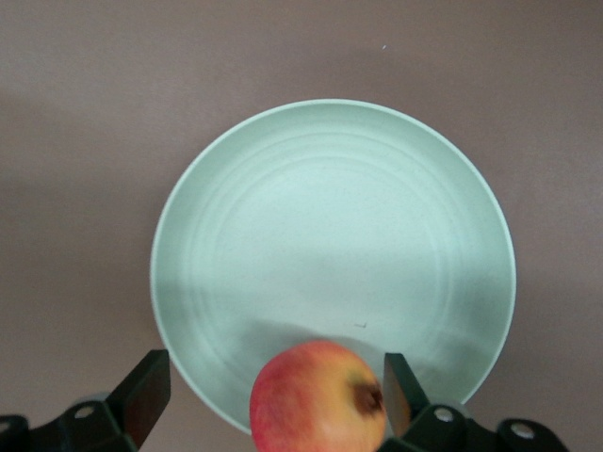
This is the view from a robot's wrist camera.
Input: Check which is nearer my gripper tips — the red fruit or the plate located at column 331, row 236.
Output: red fruit
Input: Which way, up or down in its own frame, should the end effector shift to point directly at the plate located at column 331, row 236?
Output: up
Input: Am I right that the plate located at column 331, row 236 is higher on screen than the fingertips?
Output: yes
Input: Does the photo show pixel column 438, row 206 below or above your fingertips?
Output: above
